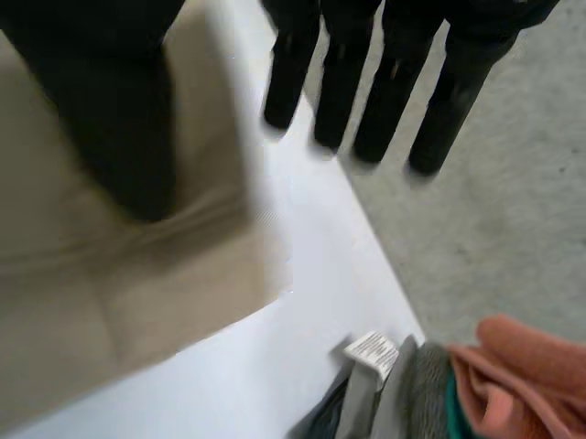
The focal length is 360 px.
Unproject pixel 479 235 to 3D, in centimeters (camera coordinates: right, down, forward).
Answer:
(27.5, 2.8, 52.1)

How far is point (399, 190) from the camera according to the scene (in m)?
0.558

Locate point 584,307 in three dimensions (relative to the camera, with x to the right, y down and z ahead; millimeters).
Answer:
(397, 123, 482)

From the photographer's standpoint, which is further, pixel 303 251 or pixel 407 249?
pixel 407 249

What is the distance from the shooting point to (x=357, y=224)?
523 mm

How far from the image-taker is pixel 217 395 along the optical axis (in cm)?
18.4

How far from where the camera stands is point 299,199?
37.7cm

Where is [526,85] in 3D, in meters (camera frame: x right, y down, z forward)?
(0.311, -0.173, 0.470)

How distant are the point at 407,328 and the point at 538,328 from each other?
0.186m

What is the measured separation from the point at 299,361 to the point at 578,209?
17.36 inches

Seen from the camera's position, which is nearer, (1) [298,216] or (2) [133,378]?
(2) [133,378]

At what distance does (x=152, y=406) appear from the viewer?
0.154m

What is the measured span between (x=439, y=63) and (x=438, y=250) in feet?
0.891

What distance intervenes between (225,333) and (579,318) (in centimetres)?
51.7

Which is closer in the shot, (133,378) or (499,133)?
(133,378)

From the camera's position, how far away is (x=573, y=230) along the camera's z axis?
0.473m

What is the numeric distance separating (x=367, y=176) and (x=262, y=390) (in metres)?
0.422

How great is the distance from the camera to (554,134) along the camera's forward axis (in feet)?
1.527

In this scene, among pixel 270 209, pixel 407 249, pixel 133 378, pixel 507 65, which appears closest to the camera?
pixel 133 378

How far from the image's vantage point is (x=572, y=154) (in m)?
0.461

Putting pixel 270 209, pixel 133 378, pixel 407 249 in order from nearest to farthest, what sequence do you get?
pixel 133 378, pixel 270 209, pixel 407 249

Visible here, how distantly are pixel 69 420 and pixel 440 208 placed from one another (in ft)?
1.697

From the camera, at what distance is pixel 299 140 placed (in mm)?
462
